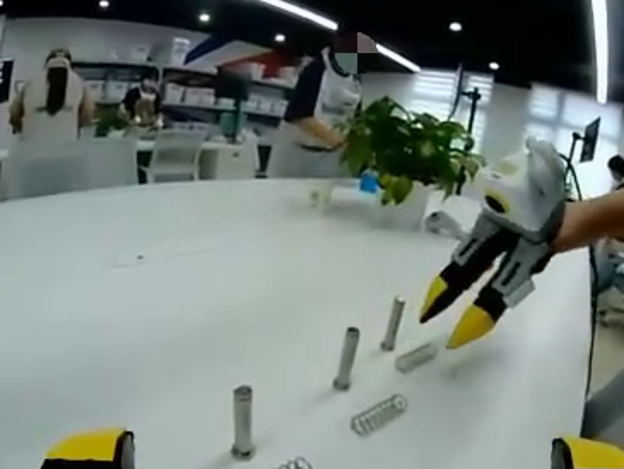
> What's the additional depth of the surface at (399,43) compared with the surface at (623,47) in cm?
229 cm
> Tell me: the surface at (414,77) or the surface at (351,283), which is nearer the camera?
the surface at (351,283)
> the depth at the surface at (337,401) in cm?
27 cm
